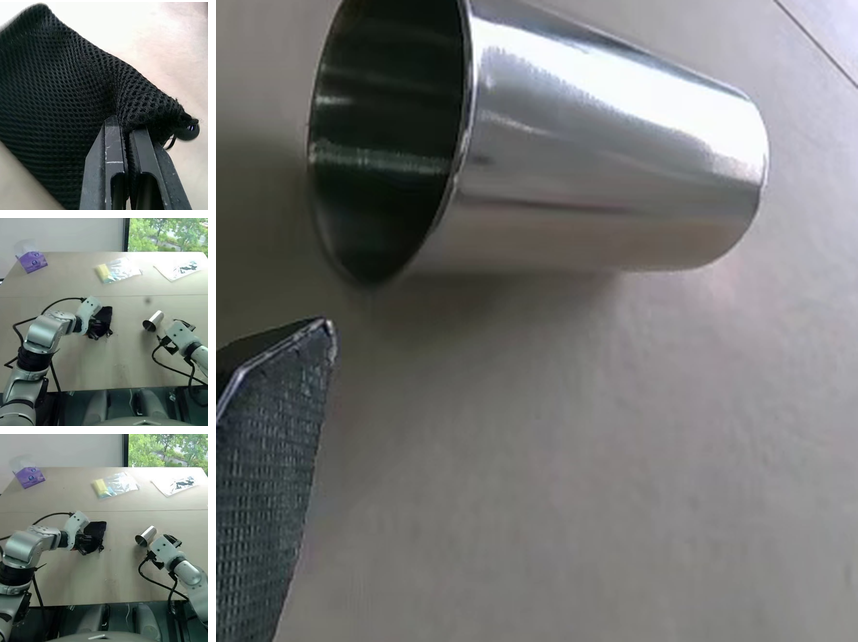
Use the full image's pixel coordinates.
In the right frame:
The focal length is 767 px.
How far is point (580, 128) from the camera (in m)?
0.134
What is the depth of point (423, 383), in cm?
14.3
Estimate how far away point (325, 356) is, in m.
0.098
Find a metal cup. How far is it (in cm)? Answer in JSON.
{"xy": [528, 149], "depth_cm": 12.6}
